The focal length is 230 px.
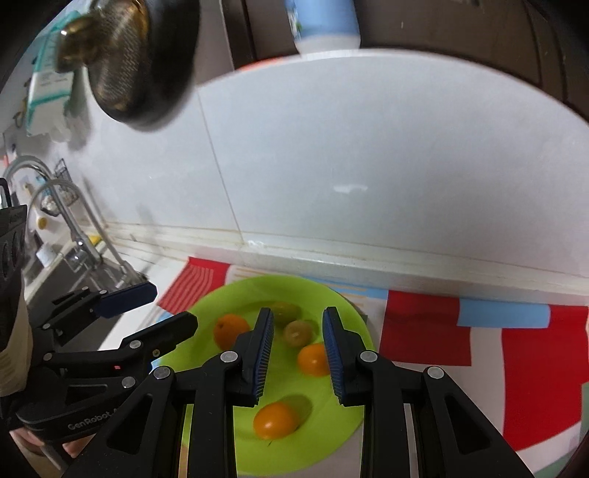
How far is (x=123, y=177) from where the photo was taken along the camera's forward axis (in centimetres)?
30.5

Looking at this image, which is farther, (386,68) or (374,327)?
(374,327)

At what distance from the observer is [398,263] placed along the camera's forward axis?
0.737 feet

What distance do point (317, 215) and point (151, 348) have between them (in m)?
0.189

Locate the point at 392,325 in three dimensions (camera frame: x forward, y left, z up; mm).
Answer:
(213, -98, -75)

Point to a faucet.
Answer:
[74,235]

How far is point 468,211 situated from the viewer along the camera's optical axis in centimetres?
16.2

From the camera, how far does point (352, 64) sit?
121 mm

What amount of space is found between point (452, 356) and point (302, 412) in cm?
15.7

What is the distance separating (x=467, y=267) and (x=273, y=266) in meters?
0.231

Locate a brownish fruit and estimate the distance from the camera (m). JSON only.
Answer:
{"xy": [298, 332], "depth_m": 0.204}

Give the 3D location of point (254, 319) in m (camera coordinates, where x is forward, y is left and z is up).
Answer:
(0.246, 0.049, -0.075)

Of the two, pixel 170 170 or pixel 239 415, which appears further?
pixel 170 170

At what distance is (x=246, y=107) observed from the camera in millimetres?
173

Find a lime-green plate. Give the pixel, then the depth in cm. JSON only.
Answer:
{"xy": [220, 301], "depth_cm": 26.0}

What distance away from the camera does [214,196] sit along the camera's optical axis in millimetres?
261

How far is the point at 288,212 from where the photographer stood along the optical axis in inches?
9.47

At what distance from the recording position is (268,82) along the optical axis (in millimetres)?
151

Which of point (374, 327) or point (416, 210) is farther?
point (374, 327)

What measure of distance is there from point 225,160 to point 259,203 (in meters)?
0.062
